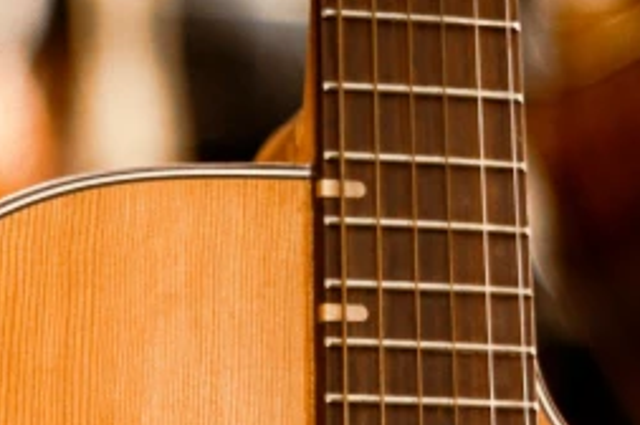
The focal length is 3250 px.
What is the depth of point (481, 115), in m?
0.813
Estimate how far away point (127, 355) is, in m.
0.785
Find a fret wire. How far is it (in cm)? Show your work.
Location: (423, 18)
Endpoints: (320, 8), (519, 26)
Size in the image = √((519 − 320)² + (26 − 8)²) = 200 px
Physical size ≈ 5.0 cm
Depth = focal length × physical size / size in the image = 3250 × 5.0 / 200 = 81.2 cm
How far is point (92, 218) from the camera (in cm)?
78.5
